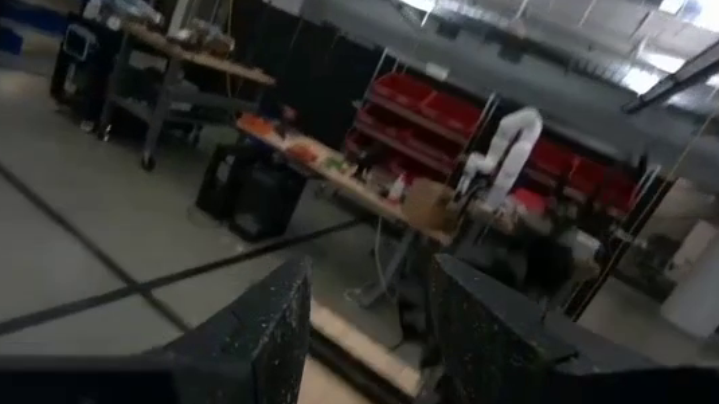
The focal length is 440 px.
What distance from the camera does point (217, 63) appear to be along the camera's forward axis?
3.651m

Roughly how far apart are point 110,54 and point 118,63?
0.488 ft

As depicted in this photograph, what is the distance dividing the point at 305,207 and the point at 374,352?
139.15 inches

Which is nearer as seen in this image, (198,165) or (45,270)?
(45,270)

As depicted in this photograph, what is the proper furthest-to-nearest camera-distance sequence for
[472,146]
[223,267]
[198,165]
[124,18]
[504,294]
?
[472,146] > [198,165] > [124,18] > [223,267] > [504,294]

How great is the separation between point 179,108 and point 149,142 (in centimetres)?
45.5

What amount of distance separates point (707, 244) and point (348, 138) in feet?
13.192

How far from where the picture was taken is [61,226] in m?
2.324

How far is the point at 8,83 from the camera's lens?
12.661 feet

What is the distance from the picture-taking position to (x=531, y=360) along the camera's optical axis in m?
0.064

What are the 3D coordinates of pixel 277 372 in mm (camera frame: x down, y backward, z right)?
(28, -70, -13)

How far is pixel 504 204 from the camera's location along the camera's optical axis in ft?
9.287

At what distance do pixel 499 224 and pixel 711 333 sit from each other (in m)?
3.823

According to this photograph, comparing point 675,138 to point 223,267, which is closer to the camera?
point 223,267

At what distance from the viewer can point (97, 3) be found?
11.425 ft

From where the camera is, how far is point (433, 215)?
2843mm

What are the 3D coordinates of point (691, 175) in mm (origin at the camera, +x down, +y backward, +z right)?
(-273, -4560, 3368)

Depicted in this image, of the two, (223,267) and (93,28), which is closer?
(223,267)

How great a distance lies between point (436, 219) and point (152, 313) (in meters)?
1.754

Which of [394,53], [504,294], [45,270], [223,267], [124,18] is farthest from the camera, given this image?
[394,53]

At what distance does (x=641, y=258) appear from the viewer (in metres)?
5.037

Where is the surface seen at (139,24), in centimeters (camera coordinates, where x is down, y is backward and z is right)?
(-146.0, -346.9, -181.6)

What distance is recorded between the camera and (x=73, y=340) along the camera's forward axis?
5.479 feet
